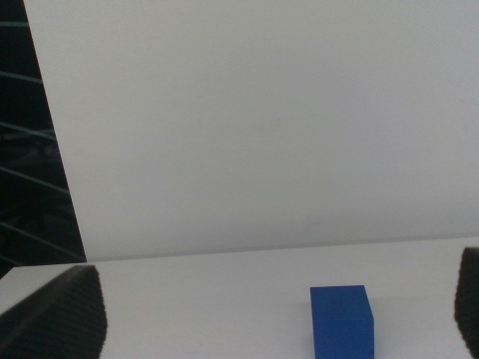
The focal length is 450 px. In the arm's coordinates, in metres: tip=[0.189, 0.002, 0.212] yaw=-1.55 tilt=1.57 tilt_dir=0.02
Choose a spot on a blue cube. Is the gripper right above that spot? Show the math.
Blue cube: at (341, 319)
Spot straight below the gripper: below the picture
Offset right in the picture ≈ 0.054 m
Offset up in the picture ≈ 0.198 m
Picture right, in the arm's axes = (cos(yaw), sin(yaw)) = (cos(-1.55), sin(-1.55)) = (0.021, -1.000)
Picture up, in the arm's axes = (-sin(yaw), cos(yaw)) = (1.000, 0.021)
Move = offset right × picture right + offset up × picture up = 0.054 × (0.021, -1.000) + 0.198 × (1.000, 0.021) = (0.199, -0.050) m
New position = tip + move = (0.189, 0.002) + (0.199, -0.050) = (0.388, -0.048) m
Distance to move = √(0.199² + (-0.050)²) = 0.205 m
Lined up (within 0.02 m)? 0.205 ≥ 0.02, so no
